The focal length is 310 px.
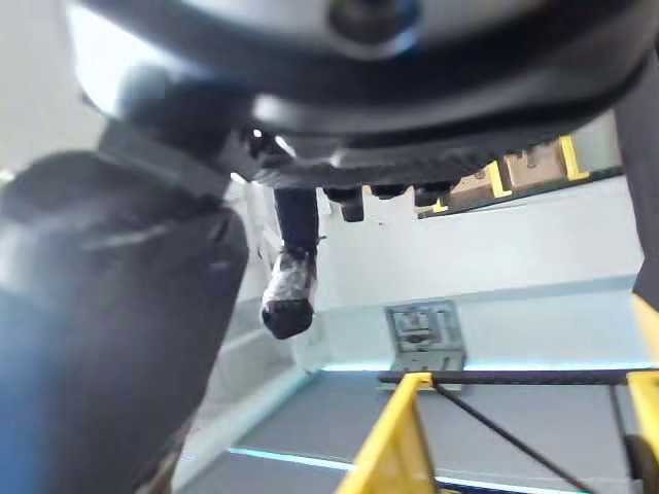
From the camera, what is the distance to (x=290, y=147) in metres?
0.062

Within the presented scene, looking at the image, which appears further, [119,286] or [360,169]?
[360,169]

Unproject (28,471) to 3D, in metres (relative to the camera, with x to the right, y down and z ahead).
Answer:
(-0.049, 0.035, 0.047)

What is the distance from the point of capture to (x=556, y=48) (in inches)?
1.74

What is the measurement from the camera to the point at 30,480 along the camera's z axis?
4.7 centimetres

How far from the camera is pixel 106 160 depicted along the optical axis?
0.167 ft

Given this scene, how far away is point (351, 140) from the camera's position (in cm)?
5.9

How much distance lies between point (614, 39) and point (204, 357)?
86 millimetres

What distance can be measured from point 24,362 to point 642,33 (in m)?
0.100

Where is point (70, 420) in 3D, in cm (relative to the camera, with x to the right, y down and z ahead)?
(-4.1, 2.6, 4.7)

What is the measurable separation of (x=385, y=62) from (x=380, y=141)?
1.4 cm

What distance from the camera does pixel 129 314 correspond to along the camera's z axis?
0.159 ft

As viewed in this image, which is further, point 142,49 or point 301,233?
point 301,233

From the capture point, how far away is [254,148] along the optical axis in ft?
0.200

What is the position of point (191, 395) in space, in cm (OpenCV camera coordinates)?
(-3.0, 2.9, 6.3)

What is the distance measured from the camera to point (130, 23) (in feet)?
0.145

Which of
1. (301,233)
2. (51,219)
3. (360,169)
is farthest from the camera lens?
(301,233)

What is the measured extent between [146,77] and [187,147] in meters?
0.012

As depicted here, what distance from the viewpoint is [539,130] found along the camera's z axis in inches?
2.26

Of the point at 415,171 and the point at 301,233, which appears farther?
the point at 301,233

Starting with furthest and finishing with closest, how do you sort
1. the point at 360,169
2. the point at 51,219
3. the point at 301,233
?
the point at 301,233 → the point at 360,169 → the point at 51,219
